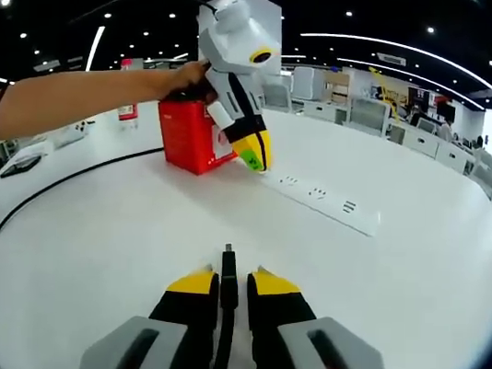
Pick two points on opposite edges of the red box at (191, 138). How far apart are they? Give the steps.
True size ≈ 10.7 cm
Opposite edges: (172, 101), (208, 171)
Apparent size = sqrt((208 - 172)^2 + (171 - 101)^2) = 79 px
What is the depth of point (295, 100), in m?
2.07
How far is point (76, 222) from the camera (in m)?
0.16
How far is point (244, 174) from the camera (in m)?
0.27
